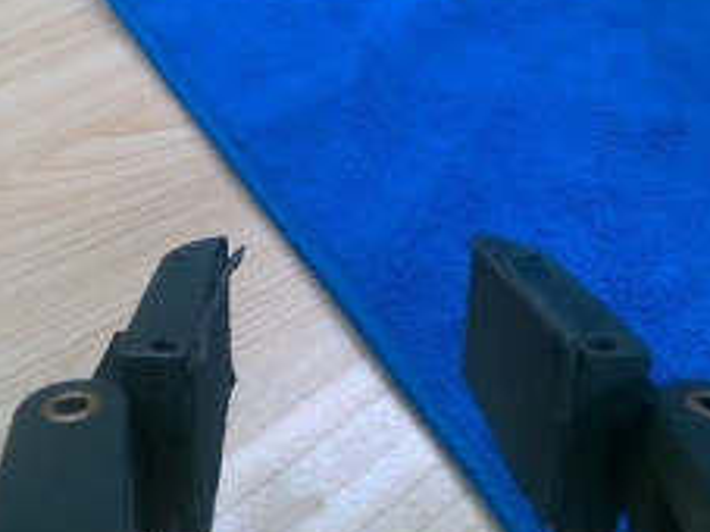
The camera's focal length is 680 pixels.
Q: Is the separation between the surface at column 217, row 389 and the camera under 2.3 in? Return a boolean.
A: false
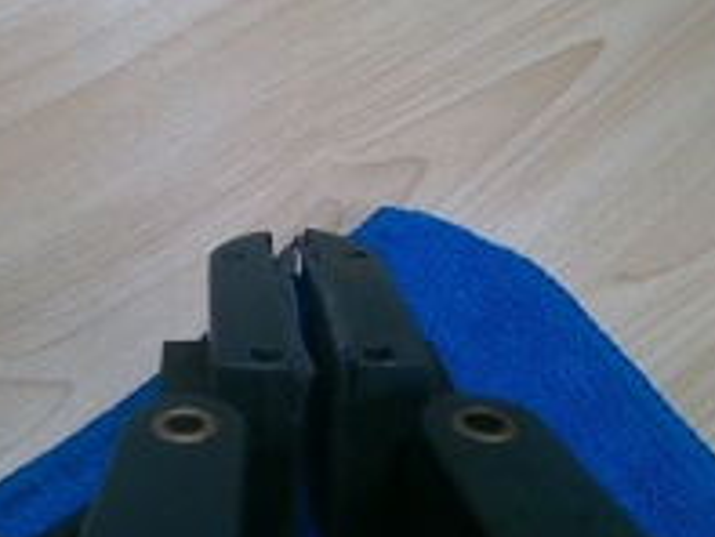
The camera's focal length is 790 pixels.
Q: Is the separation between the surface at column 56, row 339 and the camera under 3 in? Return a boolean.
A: false
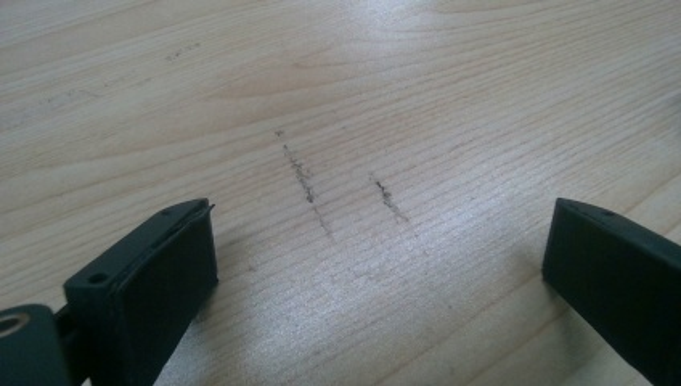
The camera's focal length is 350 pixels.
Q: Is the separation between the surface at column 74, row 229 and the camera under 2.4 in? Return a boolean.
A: false
